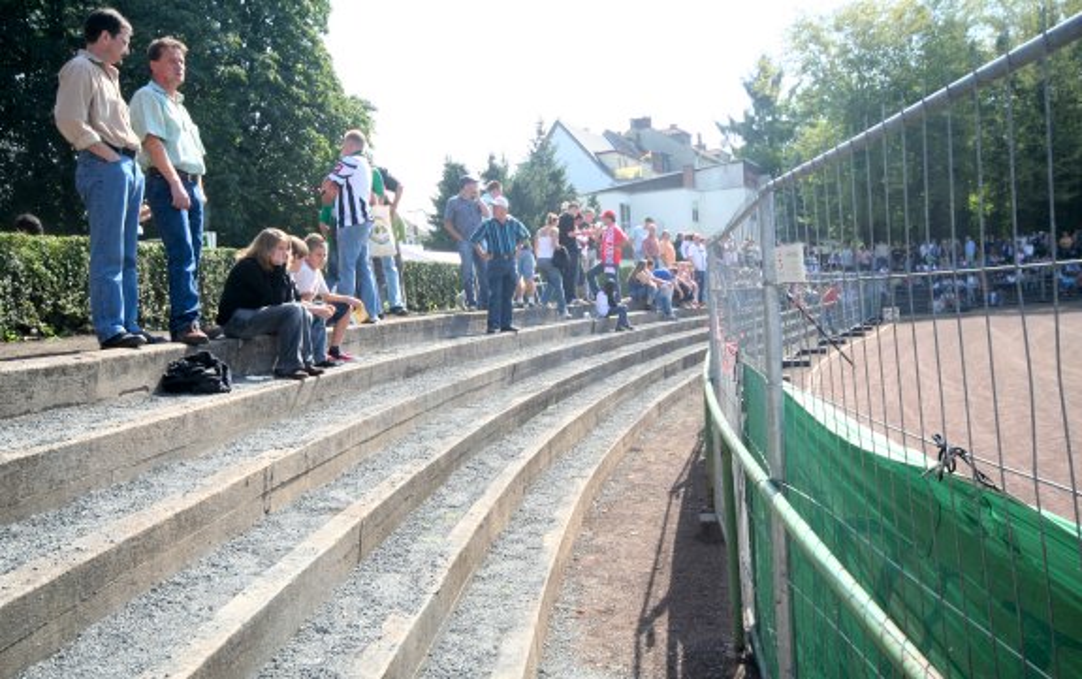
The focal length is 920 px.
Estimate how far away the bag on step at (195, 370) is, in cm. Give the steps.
Edges: (160, 380), (231, 380)
Actual size ≈ 39.1 cm
Size in pixels = 231 - 160 = 71 px
Depth = focal length × actual size / size in pixels = 920 × 39.1 / 71 = 506.6 cm
